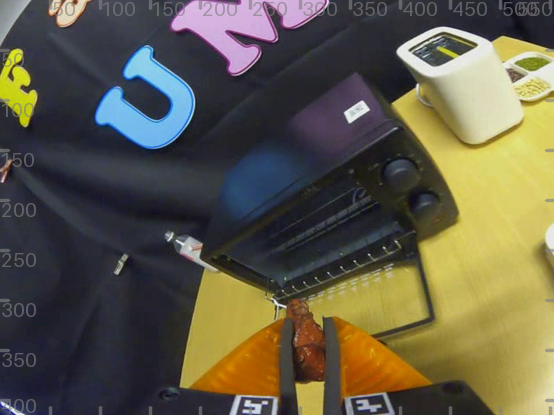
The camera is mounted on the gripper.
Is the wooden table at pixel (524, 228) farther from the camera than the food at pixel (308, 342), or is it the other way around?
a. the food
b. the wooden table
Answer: b
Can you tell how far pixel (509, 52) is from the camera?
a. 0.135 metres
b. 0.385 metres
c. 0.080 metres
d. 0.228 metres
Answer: b
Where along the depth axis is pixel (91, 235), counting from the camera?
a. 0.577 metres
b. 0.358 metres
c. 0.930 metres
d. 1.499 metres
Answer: c
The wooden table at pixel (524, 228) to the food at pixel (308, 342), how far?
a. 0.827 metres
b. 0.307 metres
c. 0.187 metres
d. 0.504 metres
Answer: b
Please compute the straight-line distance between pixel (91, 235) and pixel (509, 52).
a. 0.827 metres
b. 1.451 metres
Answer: b
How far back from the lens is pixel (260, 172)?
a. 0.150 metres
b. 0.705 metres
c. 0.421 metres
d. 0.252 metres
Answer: c
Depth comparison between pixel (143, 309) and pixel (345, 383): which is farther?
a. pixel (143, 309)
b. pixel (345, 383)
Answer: a
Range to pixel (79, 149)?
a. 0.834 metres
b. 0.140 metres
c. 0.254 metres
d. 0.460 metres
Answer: a
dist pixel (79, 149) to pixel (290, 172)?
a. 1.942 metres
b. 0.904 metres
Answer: b
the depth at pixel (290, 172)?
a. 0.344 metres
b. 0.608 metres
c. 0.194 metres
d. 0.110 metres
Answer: a
